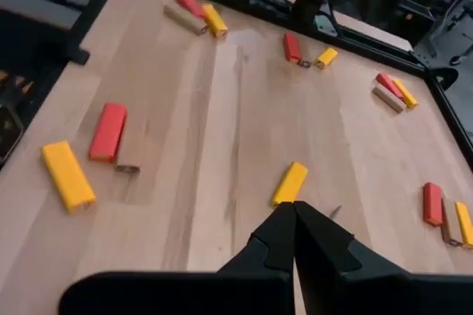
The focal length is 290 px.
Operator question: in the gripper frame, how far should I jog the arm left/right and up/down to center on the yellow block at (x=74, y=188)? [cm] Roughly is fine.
Left 19 cm / down 6 cm.
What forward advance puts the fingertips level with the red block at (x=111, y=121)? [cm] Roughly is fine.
22 cm.
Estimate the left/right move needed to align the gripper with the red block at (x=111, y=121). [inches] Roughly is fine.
Left 7 in.
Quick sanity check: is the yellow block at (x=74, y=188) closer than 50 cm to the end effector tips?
Yes.
